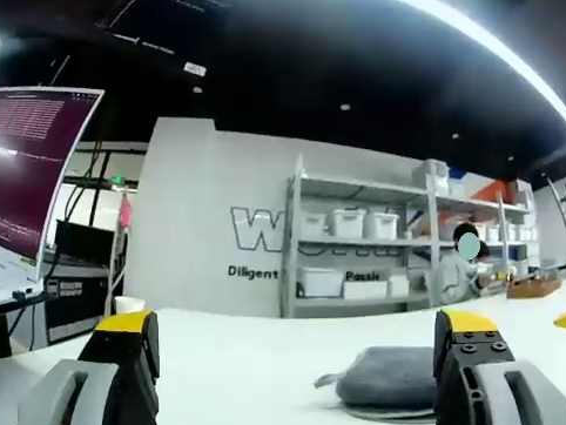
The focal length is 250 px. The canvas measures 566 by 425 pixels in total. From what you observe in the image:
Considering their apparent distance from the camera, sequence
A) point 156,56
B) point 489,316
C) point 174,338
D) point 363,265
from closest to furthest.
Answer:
point 174,338, point 489,316, point 156,56, point 363,265

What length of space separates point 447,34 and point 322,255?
2.608 metres

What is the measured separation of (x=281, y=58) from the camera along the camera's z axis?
194.0 cm

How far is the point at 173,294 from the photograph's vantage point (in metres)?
2.339

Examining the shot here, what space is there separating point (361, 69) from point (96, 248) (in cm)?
372.6

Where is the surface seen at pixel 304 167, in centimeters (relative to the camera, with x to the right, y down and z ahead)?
(26.1, -54.6, 297.5)

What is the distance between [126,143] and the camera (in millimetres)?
3163

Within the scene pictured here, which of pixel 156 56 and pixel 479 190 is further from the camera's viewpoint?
pixel 479 190

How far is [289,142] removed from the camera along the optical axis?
3045 millimetres

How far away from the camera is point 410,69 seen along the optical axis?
186.1cm

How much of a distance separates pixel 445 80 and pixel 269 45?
5.855ft

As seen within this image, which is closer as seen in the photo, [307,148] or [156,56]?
[156,56]

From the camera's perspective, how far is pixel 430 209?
231.6cm

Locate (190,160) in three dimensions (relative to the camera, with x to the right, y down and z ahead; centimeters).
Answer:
(-107.2, -59.7, 270.7)

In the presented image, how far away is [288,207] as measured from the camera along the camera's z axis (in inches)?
109.67

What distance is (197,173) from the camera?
2.701m

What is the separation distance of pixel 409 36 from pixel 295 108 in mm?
1446

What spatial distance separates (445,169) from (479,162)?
138.2 centimetres

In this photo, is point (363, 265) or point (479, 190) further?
point (479, 190)

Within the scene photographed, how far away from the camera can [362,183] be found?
235.3cm

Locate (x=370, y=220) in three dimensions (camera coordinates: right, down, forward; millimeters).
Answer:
(834, 76, 2280)

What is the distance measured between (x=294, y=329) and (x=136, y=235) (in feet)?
7.445

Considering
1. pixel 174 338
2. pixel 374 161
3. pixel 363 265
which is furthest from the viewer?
pixel 374 161
